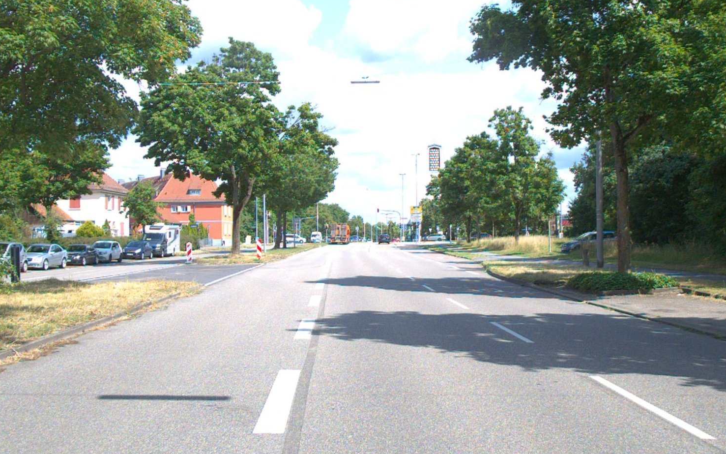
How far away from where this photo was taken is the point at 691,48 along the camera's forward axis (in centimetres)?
2270

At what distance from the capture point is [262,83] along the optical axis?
50668 millimetres

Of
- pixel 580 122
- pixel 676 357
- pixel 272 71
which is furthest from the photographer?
pixel 272 71

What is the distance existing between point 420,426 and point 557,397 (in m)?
2.04

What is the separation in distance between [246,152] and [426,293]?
2544 centimetres

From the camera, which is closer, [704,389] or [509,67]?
[704,389]

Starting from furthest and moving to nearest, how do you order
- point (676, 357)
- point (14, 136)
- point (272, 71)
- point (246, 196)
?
point (246, 196), point (272, 71), point (14, 136), point (676, 357)

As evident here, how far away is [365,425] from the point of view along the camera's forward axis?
22.5ft

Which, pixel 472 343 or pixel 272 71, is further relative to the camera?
pixel 272 71

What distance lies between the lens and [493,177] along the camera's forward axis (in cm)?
7552

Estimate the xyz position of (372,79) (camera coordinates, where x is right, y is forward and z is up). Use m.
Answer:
(0.44, 35.47, 6.27)

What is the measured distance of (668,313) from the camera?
1770 cm

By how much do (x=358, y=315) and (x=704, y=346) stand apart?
6.90 meters

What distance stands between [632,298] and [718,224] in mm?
15083

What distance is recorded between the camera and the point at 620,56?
68.3 ft

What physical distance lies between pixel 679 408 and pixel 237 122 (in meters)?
41.6

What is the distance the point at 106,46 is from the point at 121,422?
1145cm

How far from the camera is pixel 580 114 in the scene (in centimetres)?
2437

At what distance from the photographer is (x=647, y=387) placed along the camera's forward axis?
8.78 meters

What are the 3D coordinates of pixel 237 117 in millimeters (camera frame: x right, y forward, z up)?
(-7616, 48101, 6315)

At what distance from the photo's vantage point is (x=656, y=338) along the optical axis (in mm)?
13077

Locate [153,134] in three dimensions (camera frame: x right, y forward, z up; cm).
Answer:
(-1291, 4867, 542)

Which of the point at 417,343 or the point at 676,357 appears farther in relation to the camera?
the point at 417,343
